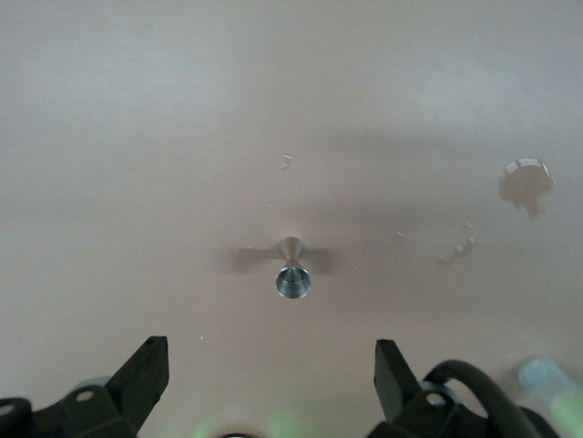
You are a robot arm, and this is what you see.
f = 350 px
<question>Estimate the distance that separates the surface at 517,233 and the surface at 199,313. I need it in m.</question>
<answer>Looks like 0.558 meters.</answer>
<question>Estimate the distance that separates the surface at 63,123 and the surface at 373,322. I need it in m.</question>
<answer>Looks like 0.582 meters.</answer>
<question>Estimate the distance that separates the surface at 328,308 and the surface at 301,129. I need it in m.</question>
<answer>Looks like 0.307 meters.</answer>
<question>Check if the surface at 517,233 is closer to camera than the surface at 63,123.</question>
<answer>Nope</answer>
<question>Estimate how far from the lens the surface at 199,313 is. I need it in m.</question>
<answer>I'd say 0.601 meters.</answer>
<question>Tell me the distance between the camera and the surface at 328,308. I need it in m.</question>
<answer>Looks like 0.615 meters.</answer>
